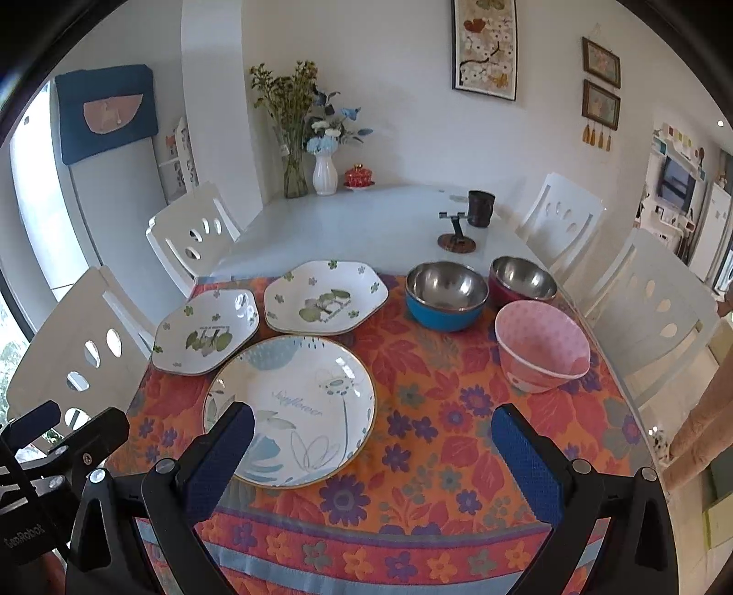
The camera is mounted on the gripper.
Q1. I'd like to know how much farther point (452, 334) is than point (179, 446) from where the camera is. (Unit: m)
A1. 0.125 m.

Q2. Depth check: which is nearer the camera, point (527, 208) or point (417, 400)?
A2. Point (417, 400).

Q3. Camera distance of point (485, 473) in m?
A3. 0.240 m.

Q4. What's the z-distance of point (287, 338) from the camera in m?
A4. 0.352 m.

